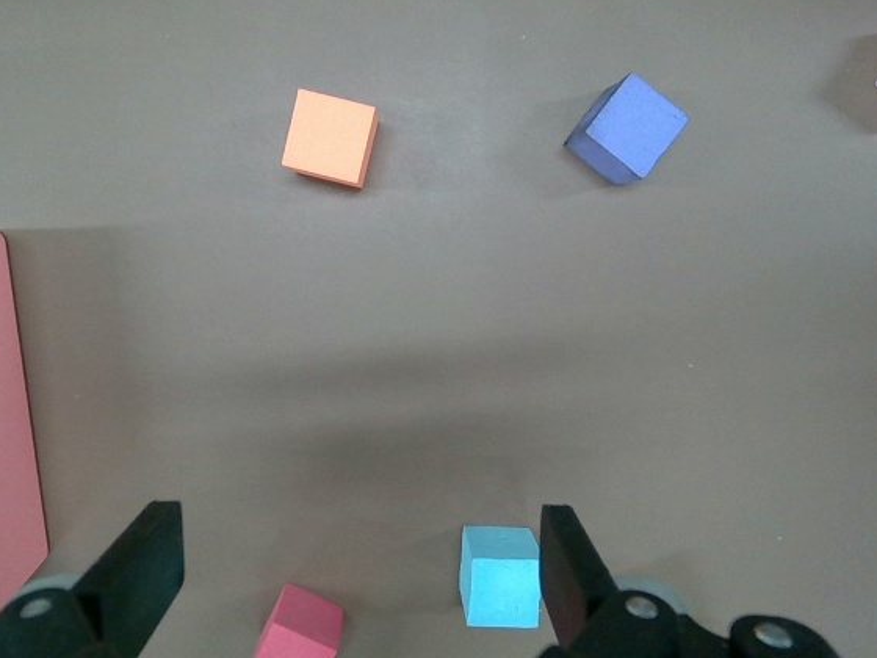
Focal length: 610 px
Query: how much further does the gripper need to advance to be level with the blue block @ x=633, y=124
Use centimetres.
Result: The blue block @ x=633, y=124 is 30.7 centimetres ahead.
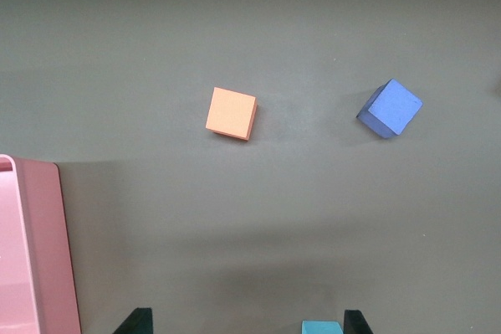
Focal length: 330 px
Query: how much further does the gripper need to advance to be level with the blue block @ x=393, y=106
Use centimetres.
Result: The blue block @ x=393, y=106 is 30.7 centimetres ahead.
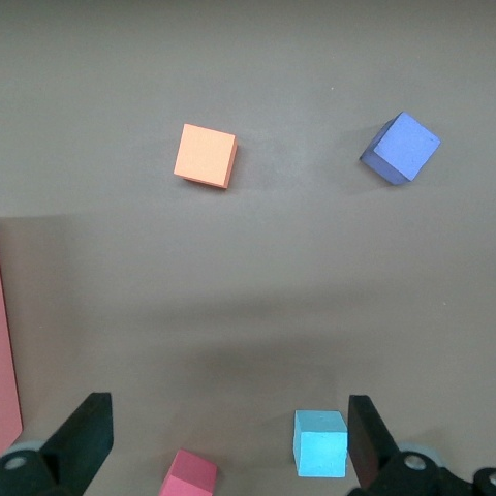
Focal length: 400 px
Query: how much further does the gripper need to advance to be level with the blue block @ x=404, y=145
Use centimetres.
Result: The blue block @ x=404, y=145 is 30.9 centimetres ahead.
